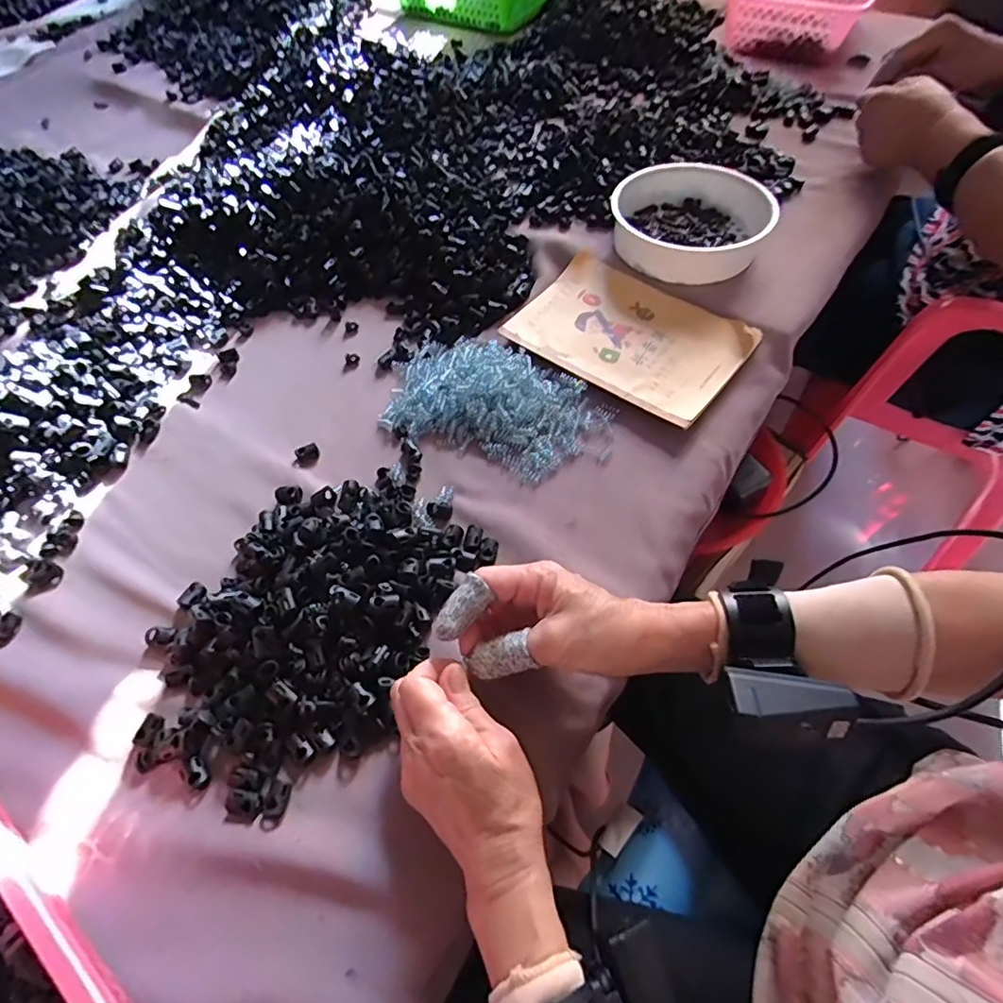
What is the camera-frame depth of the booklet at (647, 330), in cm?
53.2
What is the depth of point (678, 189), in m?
0.571
